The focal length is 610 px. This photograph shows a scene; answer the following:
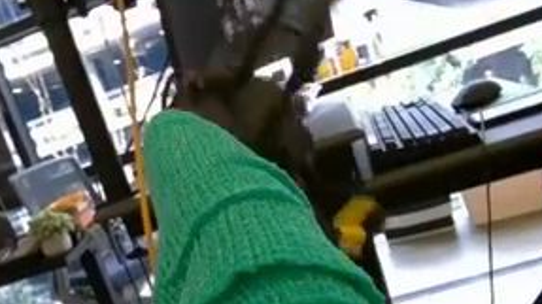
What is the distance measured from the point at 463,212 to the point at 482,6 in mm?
1088

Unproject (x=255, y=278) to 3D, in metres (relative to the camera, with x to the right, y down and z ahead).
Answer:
(-0.002, 0.020, 0.095)

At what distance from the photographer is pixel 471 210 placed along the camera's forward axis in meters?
3.433

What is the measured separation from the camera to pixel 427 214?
3.491 metres

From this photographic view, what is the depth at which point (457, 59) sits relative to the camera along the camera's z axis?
3536 millimetres

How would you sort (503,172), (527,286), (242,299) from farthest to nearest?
(527,286) > (503,172) > (242,299)

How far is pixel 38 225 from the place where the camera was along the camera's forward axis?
1.953 metres

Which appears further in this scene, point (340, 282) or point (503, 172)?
point (503, 172)

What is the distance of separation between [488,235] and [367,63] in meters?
1.105

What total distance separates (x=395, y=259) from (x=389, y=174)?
234.8 cm

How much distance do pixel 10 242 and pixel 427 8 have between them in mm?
2501

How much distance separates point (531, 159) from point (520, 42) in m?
2.755

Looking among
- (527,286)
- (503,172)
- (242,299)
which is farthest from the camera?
(527,286)

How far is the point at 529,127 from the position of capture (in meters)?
1.004

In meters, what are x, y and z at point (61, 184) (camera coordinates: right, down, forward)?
(-1.093, 0.162, 3.078)

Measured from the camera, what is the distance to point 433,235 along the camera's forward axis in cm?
346.5

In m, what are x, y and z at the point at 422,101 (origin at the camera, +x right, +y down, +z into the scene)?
(0.297, -0.097, 1.311)

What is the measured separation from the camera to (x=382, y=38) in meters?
3.525

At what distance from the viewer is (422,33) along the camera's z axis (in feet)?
11.593

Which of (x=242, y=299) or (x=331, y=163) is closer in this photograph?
(x=242, y=299)

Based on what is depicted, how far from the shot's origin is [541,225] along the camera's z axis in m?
3.148

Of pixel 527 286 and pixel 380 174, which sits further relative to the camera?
pixel 527 286

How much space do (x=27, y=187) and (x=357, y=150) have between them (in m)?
2.555
